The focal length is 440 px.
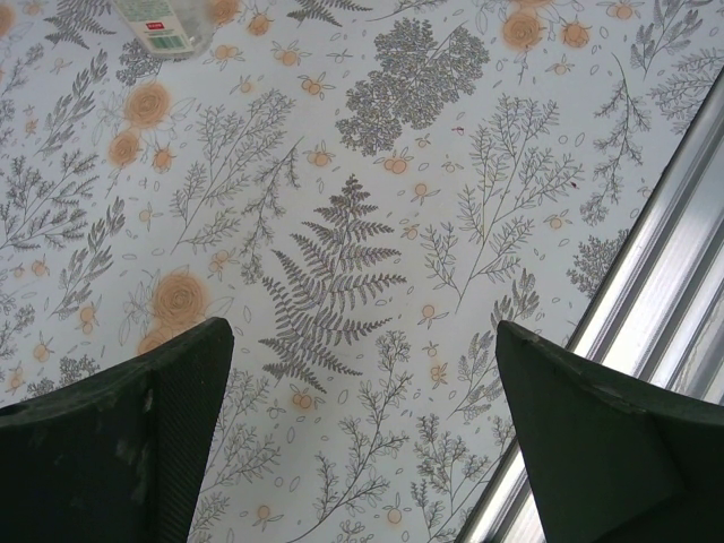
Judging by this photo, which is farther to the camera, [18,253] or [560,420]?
[18,253]

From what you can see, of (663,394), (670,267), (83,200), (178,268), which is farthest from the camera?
(83,200)

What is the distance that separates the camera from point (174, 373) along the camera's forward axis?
10.3 cm

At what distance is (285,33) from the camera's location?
36.6 centimetres

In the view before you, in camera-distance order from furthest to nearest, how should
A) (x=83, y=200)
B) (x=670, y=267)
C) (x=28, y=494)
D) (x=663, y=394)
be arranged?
(x=83, y=200) → (x=670, y=267) → (x=663, y=394) → (x=28, y=494)

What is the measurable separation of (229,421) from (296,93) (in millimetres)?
257

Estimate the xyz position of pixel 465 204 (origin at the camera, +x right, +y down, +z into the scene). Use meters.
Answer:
(0.077, -0.049, 0.318)

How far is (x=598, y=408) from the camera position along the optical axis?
0.272 ft

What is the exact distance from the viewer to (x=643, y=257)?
11.58 inches

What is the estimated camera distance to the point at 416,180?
327 mm

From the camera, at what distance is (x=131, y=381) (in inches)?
3.43

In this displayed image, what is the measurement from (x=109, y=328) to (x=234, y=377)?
0.11m

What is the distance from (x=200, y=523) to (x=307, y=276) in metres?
0.19

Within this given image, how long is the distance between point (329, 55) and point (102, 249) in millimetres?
241

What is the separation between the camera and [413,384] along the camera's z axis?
0.989 ft

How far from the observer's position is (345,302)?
0.32 m

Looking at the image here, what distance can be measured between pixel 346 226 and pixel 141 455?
25.1 cm

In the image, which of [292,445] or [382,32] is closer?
[292,445]

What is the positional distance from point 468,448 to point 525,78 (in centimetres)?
26.8

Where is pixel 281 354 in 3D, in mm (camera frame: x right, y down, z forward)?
(-55, 59, 318)

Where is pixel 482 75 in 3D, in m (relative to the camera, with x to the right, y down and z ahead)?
(0.095, -0.149, 0.334)

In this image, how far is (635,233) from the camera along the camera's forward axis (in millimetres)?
298

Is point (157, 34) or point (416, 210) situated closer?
point (416, 210)
